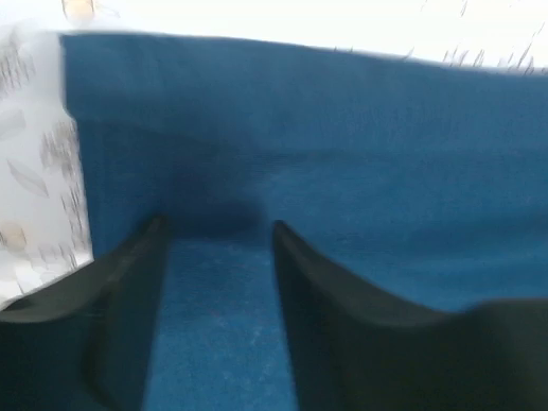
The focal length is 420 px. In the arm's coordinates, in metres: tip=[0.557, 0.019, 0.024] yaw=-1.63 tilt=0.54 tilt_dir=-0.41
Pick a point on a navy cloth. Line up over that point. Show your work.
Navy cloth: pixel (422, 173)
Going straight down, the gripper lands at: (214, 224)
Offset right in the image ≈ 0.079 m
Offset up in the image ≈ 0.015 m
Image right, in the arm's axes = (cos(yaw), sin(yaw)) = (cos(-1.63), sin(-1.63)) = (-0.059, -0.998)
Image up, in the arm's axes = (-sin(yaw), cos(yaw)) = (0.998, -0.059)
Move = offset right × image right + offset up × image up = 0.079 × (-0.059, -0.998) + 0.015 × (0.998, -0.059) = (0.010, -0.080) m
Target = tip + move = (0.557, 0.019) + (0.010, -0.080) = (0.567, -0.061) m
Distance to move = √(0.010² + (-0.080)²) = 0.081 m
Lined up already (within 0.02 m)? 0.081 ≥ 0.02, so no
